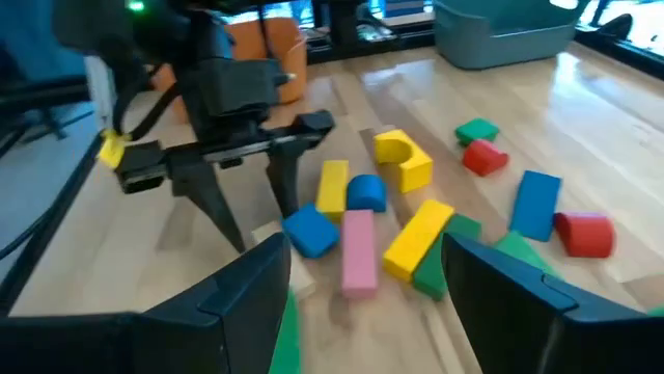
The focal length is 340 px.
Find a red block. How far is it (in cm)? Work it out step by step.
Position in the image: (485, 159)
Endpoints: (467, 147), (498, 168)
Size in pixels = √((498 - 467)² + (168 - 147)²) = 37 px
True size ≈ 3.6 cm
Distance from the camera = focal length × true size / size in pixels = 340 × 3.6 / 37 = 33.1 cm
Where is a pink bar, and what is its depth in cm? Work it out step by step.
Position in the image: (358, 263)
Endpoints: (342, 254), (375, 254)
Size in pixels = 375 - 342 = 33 px
True size ≈ 2.4 cm
Distance from the camera = focal length × true size / size in pixels = 340 × 2.4 / 33 = 24.7 cm
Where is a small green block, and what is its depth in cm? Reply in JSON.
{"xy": [430, 284], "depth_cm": 23.4}
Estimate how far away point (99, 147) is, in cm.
42.9
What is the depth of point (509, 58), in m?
0.494
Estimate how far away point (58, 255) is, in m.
0.297
